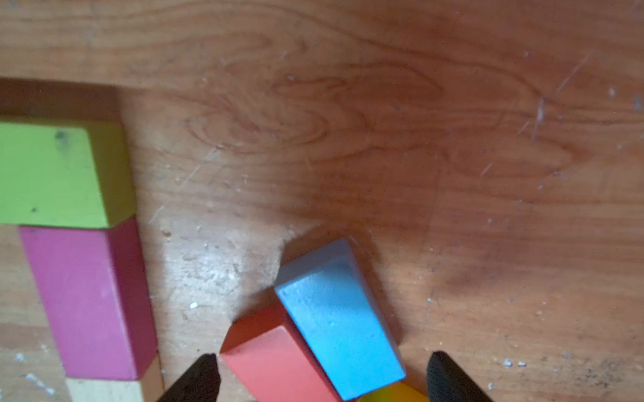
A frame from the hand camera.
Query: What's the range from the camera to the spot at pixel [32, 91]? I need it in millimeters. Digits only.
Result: 91
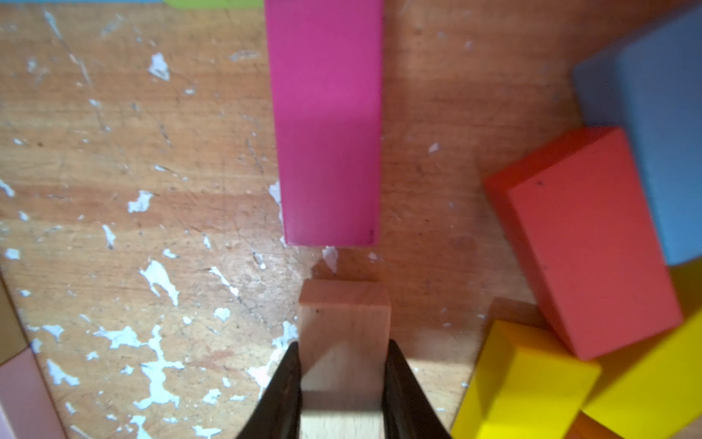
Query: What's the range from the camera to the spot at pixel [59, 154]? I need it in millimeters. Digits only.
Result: 89
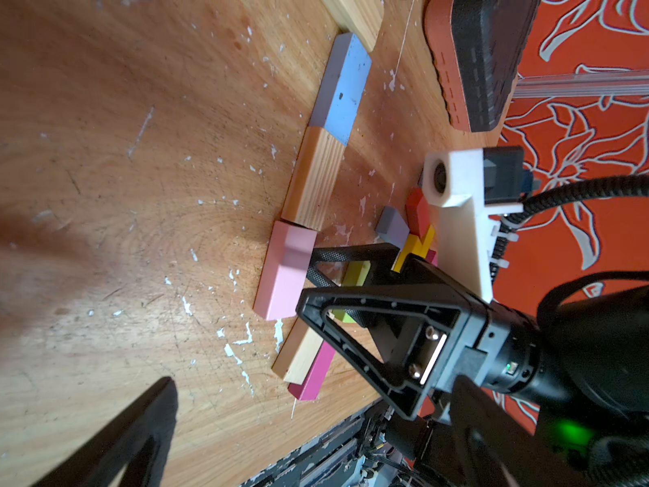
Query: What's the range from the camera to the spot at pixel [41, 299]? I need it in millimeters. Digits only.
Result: 95
